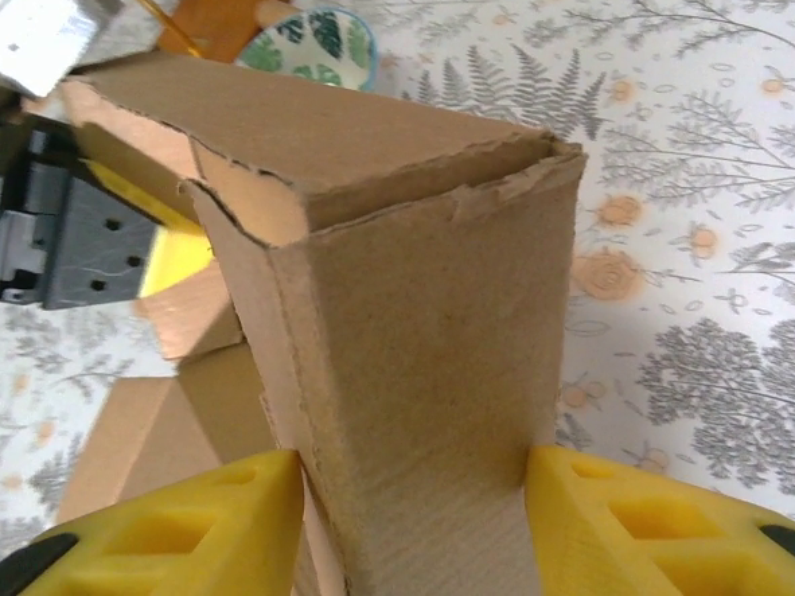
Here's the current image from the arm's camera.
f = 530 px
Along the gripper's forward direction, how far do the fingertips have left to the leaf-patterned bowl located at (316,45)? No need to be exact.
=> Roughly 35 centimeters
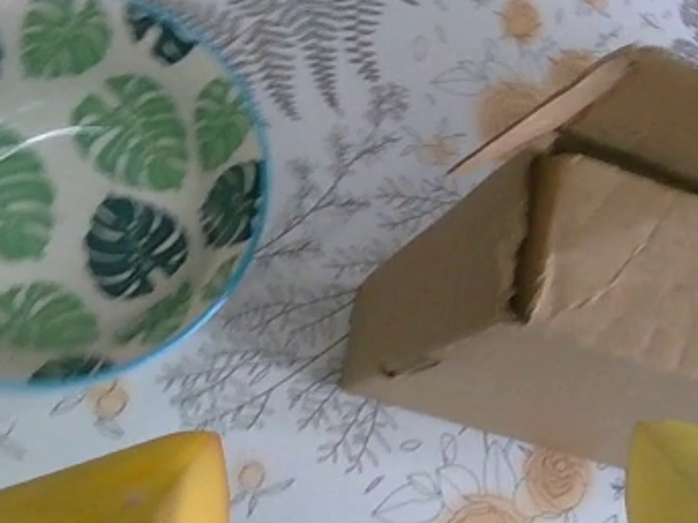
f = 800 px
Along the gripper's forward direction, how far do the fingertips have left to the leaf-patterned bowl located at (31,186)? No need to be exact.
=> Roughly 17 centimeters
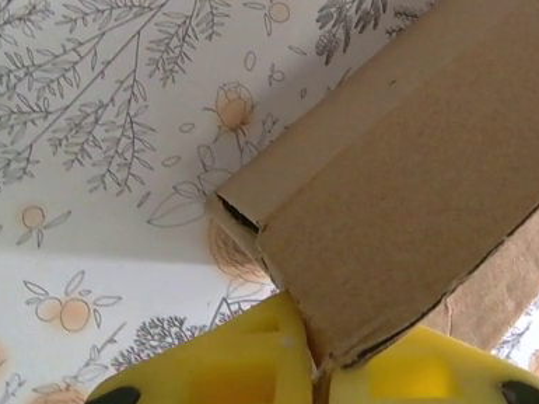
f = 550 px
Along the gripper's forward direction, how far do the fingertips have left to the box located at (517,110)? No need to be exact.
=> Roughly 2 centimeters
